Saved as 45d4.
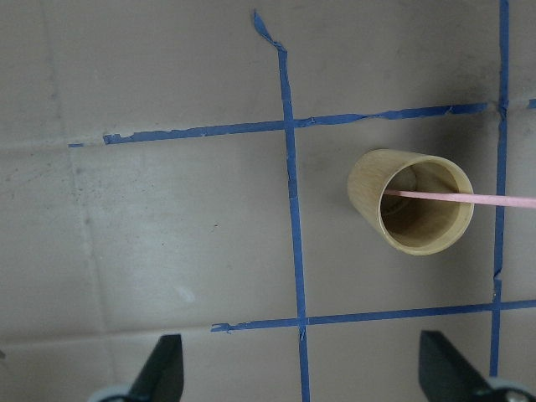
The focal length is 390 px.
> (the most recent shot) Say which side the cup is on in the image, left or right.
Right
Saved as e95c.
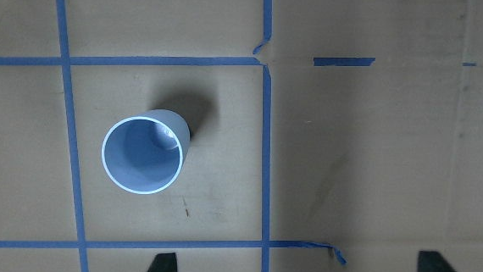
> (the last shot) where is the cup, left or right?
Left
